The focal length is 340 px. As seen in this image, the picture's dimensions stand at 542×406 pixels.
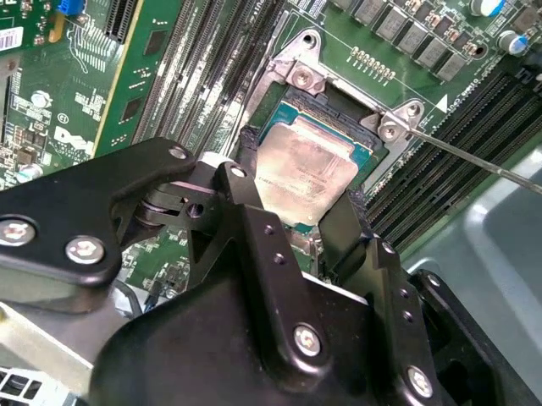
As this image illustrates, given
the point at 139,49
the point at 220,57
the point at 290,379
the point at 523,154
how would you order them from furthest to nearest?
1. the point at 523,154
2. the point at 220,57
3. the point at 139,49
4. the point at 290,379

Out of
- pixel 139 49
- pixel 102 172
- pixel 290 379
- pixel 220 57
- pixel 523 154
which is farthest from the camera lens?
pixel 523 154

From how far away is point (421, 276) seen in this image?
115mm

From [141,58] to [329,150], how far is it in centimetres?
8.0

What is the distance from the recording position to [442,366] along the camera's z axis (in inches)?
3.72

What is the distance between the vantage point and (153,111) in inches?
5.92

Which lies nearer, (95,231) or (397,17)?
(95,231)

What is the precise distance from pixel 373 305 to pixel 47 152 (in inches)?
6.75

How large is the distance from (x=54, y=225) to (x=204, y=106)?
10.1 cm

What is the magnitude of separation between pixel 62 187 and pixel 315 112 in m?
0.107

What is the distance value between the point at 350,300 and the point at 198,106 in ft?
0.350

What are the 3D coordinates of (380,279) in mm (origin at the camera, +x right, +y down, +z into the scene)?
(32, 23, 98)

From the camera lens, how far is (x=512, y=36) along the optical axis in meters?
0.127

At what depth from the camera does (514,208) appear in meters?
0.160

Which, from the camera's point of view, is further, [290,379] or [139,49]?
[139,49]

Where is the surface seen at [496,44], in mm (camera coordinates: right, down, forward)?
(91, -63, 132)

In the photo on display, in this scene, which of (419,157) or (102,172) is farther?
(419,157)

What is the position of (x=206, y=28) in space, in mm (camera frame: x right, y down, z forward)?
(-25, -68, 132)

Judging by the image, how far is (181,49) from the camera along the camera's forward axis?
0.136m

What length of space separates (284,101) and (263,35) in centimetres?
2.7

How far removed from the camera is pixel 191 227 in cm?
10.7

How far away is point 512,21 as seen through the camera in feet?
0.419

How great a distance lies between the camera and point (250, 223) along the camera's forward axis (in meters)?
0.083
